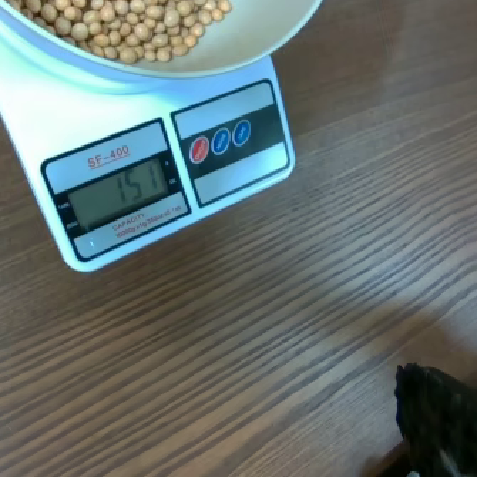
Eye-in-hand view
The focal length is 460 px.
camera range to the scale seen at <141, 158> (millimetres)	243
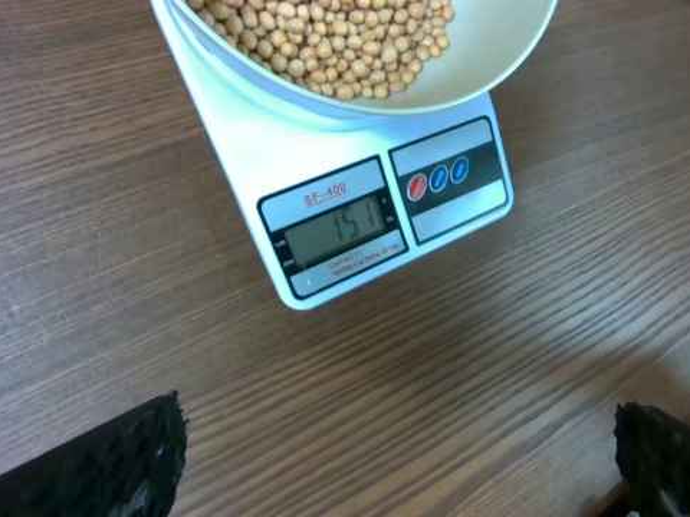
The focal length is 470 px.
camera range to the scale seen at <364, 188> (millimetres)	243
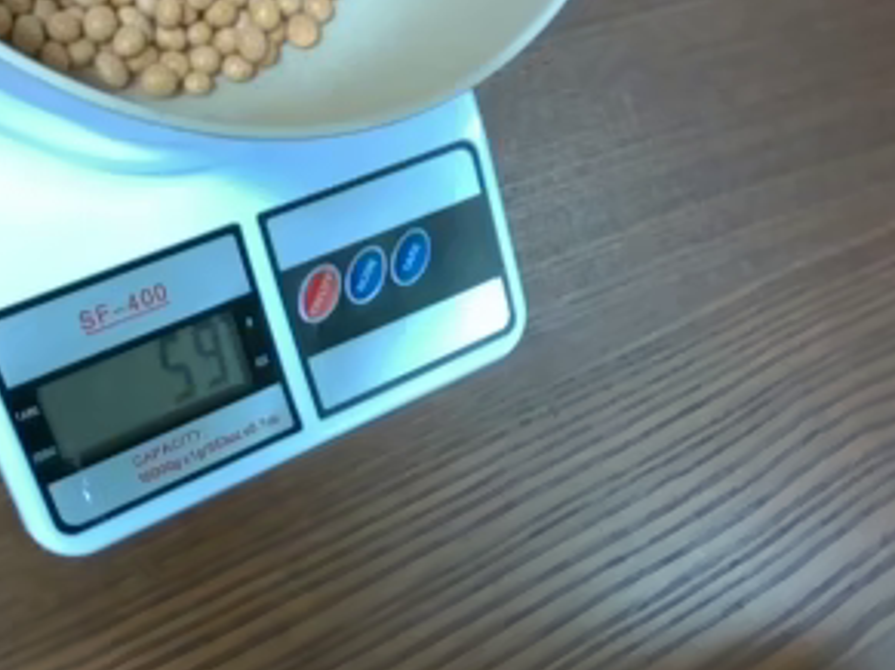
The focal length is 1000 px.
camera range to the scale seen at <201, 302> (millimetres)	242
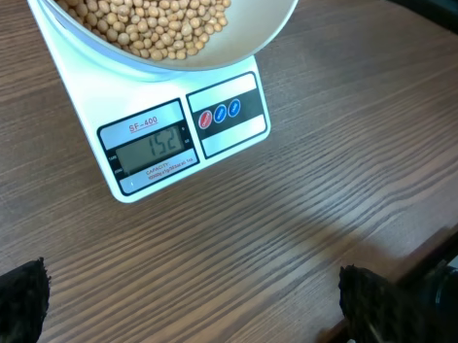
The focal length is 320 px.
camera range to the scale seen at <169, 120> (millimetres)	243
